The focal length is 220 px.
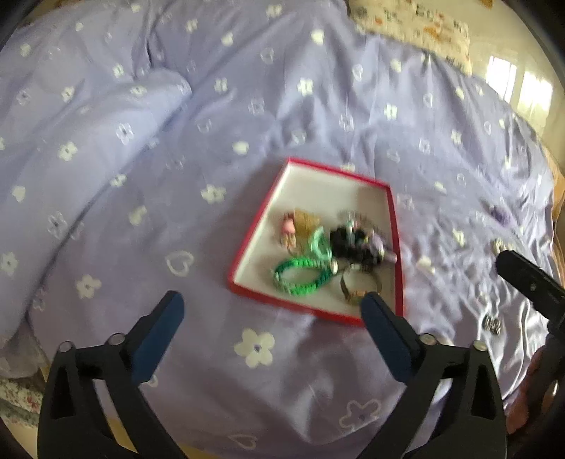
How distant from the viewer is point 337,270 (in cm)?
27.4

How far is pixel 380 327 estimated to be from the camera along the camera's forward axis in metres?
0.09

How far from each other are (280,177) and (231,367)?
30.7 cm

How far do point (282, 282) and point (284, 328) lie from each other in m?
0.06

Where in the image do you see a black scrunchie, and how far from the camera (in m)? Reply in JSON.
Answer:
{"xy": [348, 240], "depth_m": 0.299}

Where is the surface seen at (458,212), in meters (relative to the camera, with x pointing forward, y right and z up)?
(0.362, 0.423, 0.047)

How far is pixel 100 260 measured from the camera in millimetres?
253

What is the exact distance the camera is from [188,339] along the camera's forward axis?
20.3 centimetres

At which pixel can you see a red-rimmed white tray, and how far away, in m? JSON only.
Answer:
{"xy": [311, 192], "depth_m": 0.387}

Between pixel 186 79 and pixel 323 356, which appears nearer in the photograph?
pixel 323 356

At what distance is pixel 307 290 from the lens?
0.25 metres

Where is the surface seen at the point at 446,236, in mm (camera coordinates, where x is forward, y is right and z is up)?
(324, 337, -8)

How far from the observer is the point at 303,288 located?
253 mm

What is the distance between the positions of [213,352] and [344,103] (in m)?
0.59

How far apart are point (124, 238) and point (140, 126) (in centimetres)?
29.5

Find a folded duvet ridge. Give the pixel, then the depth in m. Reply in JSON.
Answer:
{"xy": [105, 117], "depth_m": 0.318}

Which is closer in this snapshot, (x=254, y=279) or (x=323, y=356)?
(x=323, y=356)

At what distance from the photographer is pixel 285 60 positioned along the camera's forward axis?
0.43m

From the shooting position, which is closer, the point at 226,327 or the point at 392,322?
the point at 392,322

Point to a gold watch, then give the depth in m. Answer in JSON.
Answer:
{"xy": [358, 288], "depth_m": 0.263}

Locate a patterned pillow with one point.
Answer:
(413, 21)

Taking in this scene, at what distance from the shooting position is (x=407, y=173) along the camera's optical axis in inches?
16.84

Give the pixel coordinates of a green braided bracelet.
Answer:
(300, 277)
